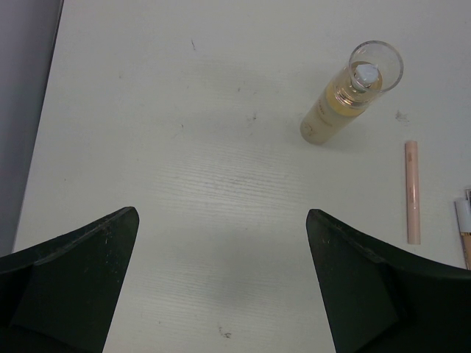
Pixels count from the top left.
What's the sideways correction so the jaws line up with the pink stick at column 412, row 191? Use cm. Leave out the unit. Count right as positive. 23
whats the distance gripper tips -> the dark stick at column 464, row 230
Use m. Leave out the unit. 0.36
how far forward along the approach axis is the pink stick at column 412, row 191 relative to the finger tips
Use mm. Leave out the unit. 137
